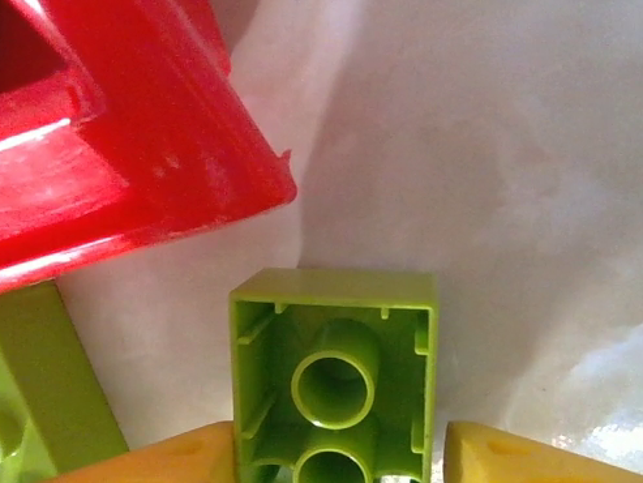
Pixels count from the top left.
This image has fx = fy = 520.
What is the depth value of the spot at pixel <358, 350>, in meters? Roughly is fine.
Roughly 0.08 meters from the viewpoint.
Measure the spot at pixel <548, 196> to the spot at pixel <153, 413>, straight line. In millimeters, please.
I'd say 92 millimeters.
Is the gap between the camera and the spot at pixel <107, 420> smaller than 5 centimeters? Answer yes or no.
no
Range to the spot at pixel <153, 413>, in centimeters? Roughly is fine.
I'd estimate 11 centimeters.
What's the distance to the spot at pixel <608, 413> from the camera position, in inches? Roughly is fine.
Roughly 4 inches.
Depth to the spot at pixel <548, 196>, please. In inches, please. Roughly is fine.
I'd say 4 inches.
